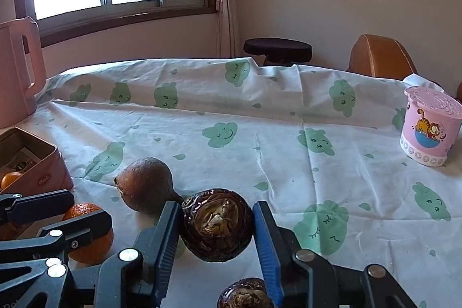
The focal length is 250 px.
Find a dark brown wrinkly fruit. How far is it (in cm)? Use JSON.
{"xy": [216, 225], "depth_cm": 10.5}
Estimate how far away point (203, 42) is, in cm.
211.0
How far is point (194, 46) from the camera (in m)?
2.021
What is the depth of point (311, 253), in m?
0.078
